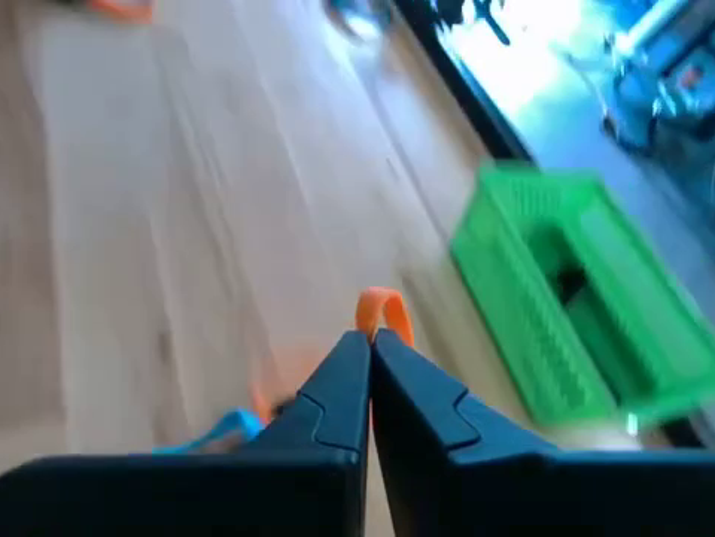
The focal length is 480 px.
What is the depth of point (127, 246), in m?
0.230
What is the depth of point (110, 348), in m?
0.201
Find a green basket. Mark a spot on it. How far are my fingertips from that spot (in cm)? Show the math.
Where the fingertips would meet: at (375, 350), depth ≈ 10.9 cm
Green basket: at (611, 349), depth ≈ 30.9 cm
Ahead = object depth - fingertip depth = 30.9 - 10.9 = 20.0 cm
Right of the fingertips ≈ 17.2 cm
Down from the fingertips ≈ 3.4 cm
Distance = sqrt(ahead^2 + right^2 + down^2) = sqrt(20.0^2 + 17.2^2 + 3.4^2) = 26.6 cm
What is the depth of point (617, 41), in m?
3.415
